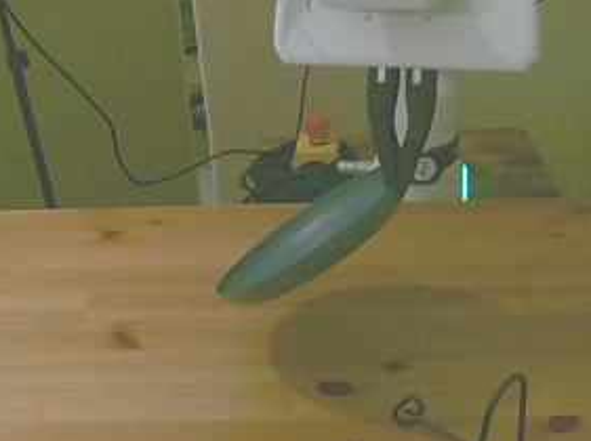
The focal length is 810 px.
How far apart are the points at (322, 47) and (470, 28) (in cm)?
11.2
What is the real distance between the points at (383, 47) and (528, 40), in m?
0.104
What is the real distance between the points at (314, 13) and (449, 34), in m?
0.105
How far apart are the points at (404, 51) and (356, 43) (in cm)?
3.8
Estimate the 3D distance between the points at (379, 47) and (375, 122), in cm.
5.7
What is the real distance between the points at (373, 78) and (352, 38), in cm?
3.4
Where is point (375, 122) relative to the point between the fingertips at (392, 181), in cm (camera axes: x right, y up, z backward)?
-1.5, 4.3, 1.9
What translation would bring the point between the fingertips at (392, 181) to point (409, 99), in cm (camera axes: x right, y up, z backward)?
0.9, 5.8, 3.5
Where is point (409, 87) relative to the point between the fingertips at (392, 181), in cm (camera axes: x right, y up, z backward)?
0.8, 6.7, 3.7
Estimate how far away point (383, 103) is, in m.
0.617
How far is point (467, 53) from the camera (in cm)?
57.6
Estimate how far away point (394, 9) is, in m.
0.588
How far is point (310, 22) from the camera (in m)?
0.615
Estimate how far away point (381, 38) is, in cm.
59.7
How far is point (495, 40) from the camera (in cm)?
56.7
